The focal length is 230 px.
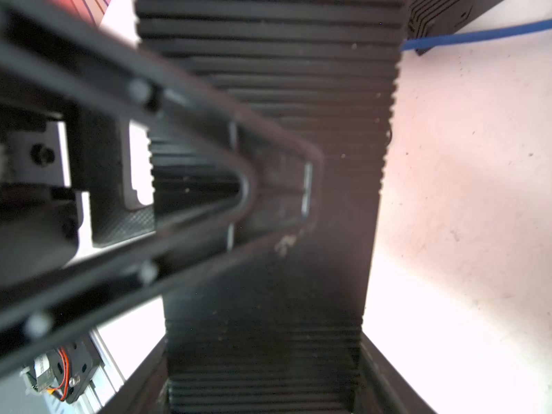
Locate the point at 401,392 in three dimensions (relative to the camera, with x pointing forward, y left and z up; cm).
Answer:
(6.4, -3.3, -4.6)

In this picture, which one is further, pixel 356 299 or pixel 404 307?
pixel 404 307

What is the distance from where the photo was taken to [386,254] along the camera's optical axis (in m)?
0.188

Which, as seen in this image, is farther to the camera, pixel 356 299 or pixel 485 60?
pixel 485 60

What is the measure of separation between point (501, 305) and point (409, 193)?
86mm

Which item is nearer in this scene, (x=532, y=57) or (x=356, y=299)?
(x=356, y=299)

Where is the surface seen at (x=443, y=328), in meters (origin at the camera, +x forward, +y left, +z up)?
(0.170, -0.116, -0.079)

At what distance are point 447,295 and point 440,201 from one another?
6.2 cm

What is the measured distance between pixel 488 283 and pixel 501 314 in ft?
0.061

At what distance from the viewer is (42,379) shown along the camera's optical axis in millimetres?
286

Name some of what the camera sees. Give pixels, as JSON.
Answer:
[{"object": "black ribbed switch", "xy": [265, 315]}]

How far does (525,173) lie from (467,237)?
5.2 centimetres

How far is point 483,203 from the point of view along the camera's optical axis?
0.564 feet

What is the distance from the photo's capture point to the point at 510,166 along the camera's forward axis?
0.556 ft

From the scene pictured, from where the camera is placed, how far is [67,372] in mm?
275

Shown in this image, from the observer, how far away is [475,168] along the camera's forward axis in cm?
17.6

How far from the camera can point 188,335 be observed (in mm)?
64

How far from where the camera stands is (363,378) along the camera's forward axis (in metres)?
0.078
